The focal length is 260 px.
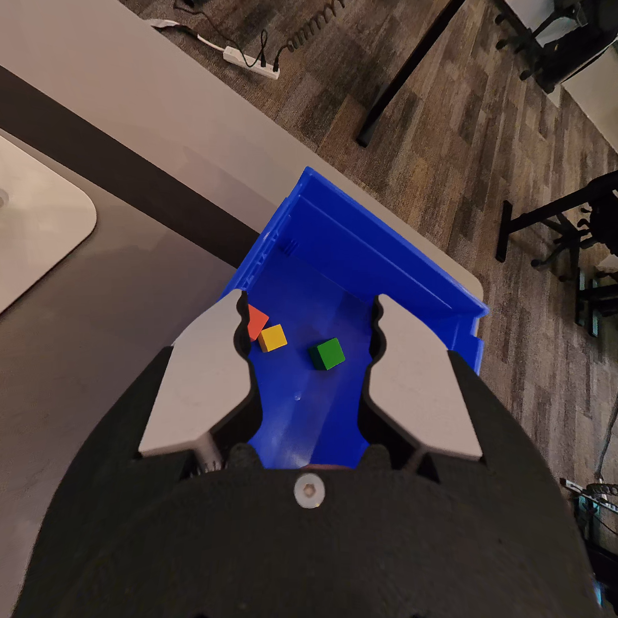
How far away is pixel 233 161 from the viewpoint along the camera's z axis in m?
0.283

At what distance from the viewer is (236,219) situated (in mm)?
271

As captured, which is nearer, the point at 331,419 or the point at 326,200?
the point at 326,200

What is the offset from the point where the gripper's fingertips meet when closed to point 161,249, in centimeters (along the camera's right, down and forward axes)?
(-13.6, -4.7, 9.2)

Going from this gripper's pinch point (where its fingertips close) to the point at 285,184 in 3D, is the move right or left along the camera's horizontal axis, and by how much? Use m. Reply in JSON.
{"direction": "left", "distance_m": 0.028}

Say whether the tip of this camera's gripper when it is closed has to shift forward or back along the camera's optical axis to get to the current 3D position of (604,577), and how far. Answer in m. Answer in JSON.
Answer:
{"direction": "forward", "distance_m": 0.713}

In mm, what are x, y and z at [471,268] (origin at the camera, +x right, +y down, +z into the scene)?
(1082, -267, 1727)

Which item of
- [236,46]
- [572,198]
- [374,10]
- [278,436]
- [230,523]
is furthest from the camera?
[374,10]

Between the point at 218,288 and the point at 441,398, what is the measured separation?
222 mm

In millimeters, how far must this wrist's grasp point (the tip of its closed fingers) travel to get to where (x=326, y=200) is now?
104

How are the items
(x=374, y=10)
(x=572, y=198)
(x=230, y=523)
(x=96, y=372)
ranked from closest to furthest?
(x=230, y=523) → (x=96, y=372) → (x=572, y=198) → (x=374, y=10)

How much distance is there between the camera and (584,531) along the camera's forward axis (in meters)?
1.629

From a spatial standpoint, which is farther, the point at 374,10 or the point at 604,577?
the point at 374,10

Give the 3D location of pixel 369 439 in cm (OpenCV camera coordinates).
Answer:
(1.8, 3.9, 7.7)

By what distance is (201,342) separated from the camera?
3.62 inches

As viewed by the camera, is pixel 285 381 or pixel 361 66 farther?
pixel 361 66

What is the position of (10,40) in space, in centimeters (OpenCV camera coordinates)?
(-25.4, -22.8, 22.0)

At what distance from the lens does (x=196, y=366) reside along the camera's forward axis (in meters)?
0.082

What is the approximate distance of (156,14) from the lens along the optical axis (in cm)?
114.5

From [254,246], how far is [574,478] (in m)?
2.685

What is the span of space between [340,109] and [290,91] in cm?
31.4

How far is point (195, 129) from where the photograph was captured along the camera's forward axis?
0.272 m

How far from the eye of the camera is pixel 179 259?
24.2cm

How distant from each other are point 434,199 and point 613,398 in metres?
2.310

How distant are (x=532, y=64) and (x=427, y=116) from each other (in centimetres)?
215.6

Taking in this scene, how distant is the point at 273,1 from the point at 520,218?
2.055m

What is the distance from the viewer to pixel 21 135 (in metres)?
0.211
